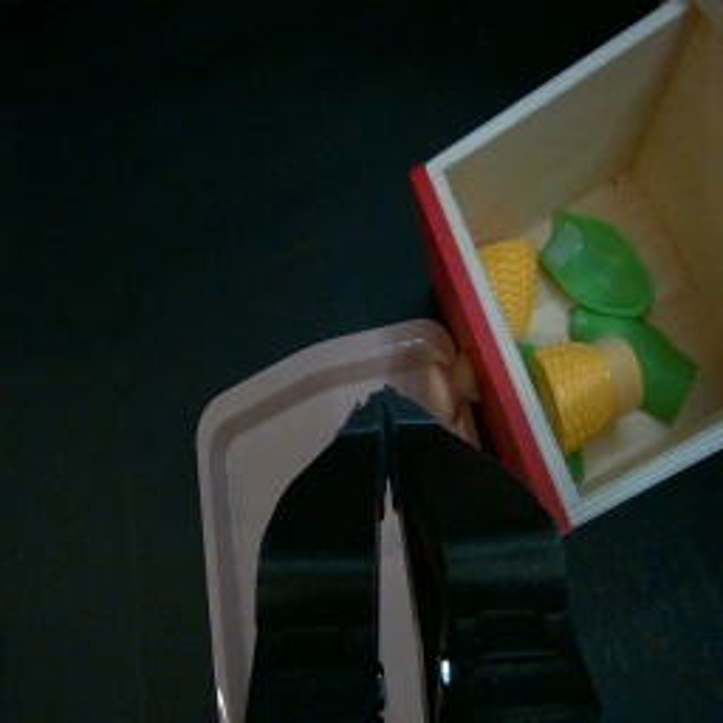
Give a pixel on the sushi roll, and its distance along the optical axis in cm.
Not in the image.

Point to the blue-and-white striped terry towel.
Blue-and-white striped terry towel not found.

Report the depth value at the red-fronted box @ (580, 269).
22.6 centimetres.

